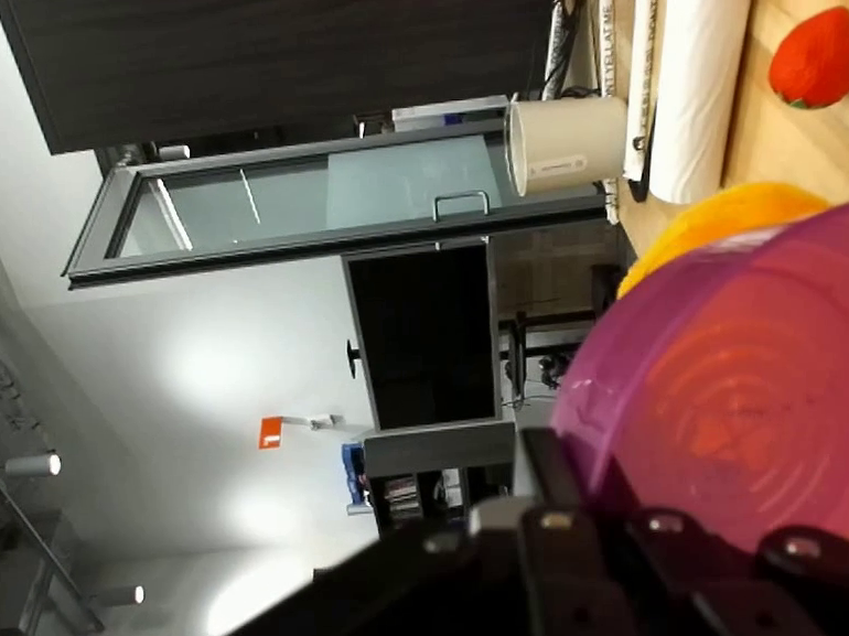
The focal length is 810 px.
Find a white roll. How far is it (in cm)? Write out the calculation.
Pixel: (701, 47)
Edges: (656, 95), (731, 103)
Apparent span = √((731 − 656)² + (103 − 95)²) = 75 px
Real span ≈ 5.2 cm
Distance from the camera = focal length × real span ÷ apparent span = 810 × 5.2 ÷ 75 = 56.2 cm
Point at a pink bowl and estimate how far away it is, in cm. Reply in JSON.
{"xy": [848, 378], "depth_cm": 18.7}
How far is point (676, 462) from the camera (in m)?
0.190
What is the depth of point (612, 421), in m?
0.144
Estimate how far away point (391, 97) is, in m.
1.386
